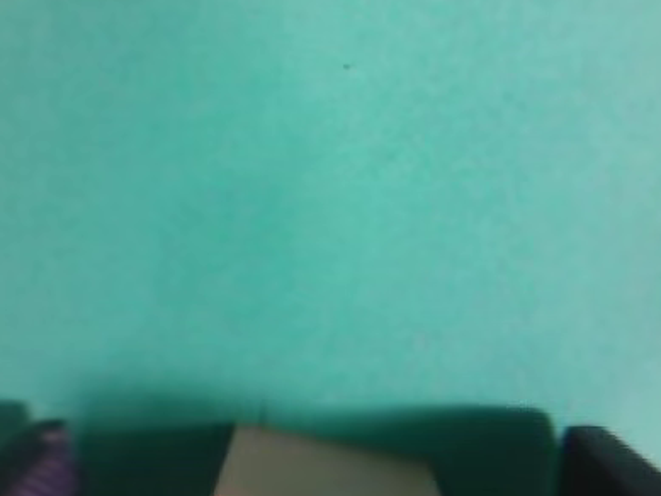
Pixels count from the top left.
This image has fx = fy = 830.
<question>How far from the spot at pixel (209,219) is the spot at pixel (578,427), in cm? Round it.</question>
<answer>6 centimeters</answer>
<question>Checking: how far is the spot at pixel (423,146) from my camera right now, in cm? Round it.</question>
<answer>12 centimeters</answer>
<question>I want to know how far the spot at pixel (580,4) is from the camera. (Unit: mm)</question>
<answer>122 millimeters</answer>
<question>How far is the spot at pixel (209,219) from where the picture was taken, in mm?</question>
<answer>127 millimeters</answer>
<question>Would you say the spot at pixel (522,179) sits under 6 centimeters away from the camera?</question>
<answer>no</answer>
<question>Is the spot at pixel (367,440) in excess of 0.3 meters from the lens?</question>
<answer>no</answer>
